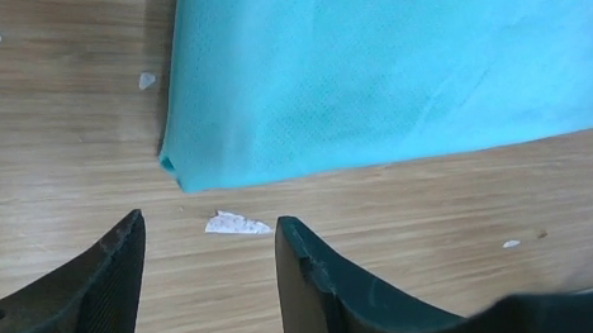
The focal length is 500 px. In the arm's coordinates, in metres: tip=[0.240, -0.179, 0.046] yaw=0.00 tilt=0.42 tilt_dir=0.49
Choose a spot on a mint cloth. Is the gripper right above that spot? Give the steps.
Mint cloth: at (384, 8)
Where the gripper would land: (182, 164)
Gap right in the picture ~ 0.067 m
Gap up in the picture ~ 0.048 m
Picture right, in the arm's axes = (cos(yaw), sin(yaw)) = (cos(0.00), sin(0.00)) = (1.000, 0.000)
Picture up, in the arm's axes = (-sin(yaw), cos(yaw)) = (0.000, 1.000)
Move = gap right * picture right + gap up * picture up = 0.067 * (1.000, 0.000) + 0.048 * (0.000, 1.000) = (0.067, 0.048) m
Goal = tip + move = (0.240, -0.179) + (0.067, 0.048) = (0.307, -0.131) m
Distance to move = sqrt(0.067**2 + 0.048**2) = 0.082 m
Lined up (within 0.02 m)? 0.082 >= 0.02, so no
